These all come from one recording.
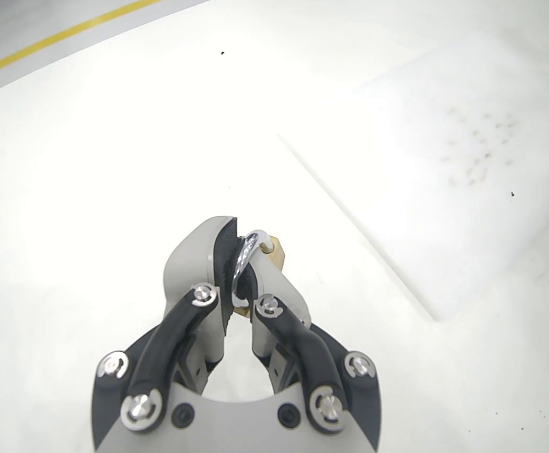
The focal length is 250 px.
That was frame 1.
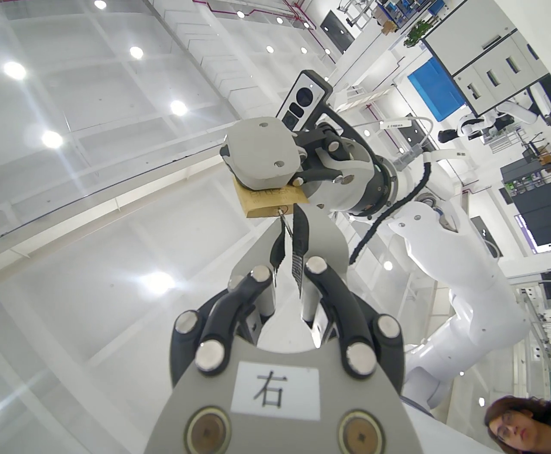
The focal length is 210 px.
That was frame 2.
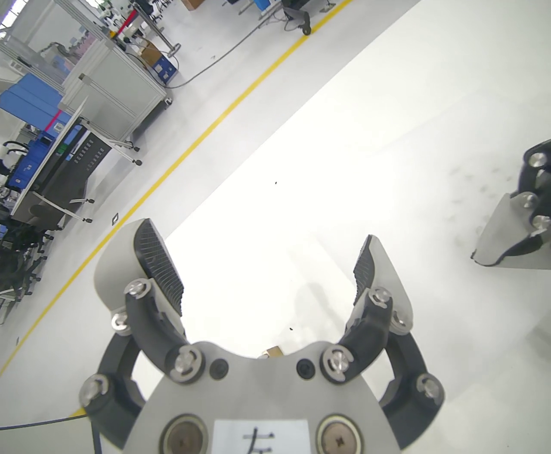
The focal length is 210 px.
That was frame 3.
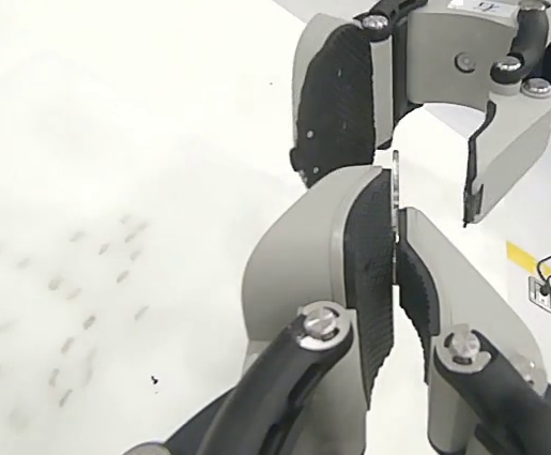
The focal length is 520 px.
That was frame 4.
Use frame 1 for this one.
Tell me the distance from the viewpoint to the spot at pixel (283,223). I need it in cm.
approximately 20.3 cm
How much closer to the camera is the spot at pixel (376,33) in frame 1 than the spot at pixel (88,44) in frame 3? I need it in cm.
174.9 cm
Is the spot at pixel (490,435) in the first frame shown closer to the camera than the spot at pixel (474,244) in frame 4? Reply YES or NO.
YES
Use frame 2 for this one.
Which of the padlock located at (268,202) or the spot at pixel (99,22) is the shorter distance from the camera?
the padlock located at (268,202)
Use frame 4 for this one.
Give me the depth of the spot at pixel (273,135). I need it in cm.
approximately 41.9 cm
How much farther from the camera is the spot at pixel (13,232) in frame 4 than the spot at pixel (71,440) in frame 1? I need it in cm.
14.5 cm
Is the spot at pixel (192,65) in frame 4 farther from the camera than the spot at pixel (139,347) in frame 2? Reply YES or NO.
NO
